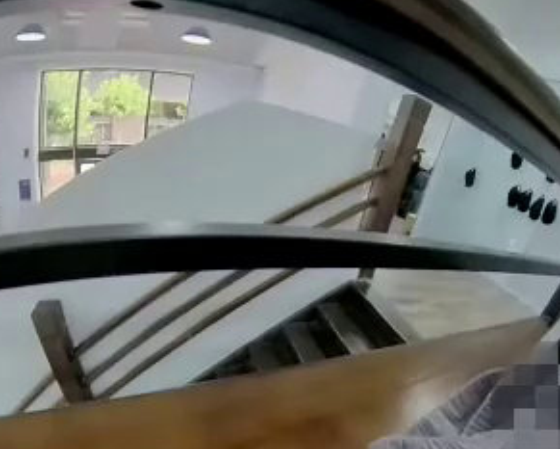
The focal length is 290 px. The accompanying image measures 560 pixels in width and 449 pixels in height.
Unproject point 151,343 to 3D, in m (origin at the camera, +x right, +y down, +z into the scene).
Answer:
(-0.902, 0.724, 1.892)

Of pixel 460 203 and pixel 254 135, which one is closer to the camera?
pixel 254 135

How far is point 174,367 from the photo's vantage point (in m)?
1.950

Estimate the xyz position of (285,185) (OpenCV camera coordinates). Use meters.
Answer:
(0.031, -0.229, 1.845)

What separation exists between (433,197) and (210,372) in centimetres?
335.2

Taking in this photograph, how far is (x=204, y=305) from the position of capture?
6.162 feet

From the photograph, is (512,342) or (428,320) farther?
(428,320)

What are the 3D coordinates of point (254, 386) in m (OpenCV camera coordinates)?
(-0.024, 0.111, 0.190)

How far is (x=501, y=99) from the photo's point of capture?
0.732ft

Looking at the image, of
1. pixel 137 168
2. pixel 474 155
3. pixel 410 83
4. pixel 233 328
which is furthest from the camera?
pixel 474 155

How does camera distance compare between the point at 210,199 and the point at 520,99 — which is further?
the point at 210,199

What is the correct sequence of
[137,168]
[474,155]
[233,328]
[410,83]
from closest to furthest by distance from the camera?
1. [410,83]
2. [137,168]
3. [233,328]
4. [474,155]

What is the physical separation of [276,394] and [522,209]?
3.360 meters

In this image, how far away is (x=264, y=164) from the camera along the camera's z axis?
5.828 ft

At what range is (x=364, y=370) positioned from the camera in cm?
20.8

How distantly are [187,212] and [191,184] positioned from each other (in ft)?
0.512

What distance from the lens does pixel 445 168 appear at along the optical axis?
3445 millimetres

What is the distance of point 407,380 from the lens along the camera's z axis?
0.649 ft

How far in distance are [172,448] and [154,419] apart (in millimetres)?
25

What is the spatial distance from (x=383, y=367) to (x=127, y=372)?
88.32 inches

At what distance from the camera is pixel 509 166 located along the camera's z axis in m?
2.664

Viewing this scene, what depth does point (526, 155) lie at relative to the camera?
280 mm

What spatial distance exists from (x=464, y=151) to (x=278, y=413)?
155.72 inches
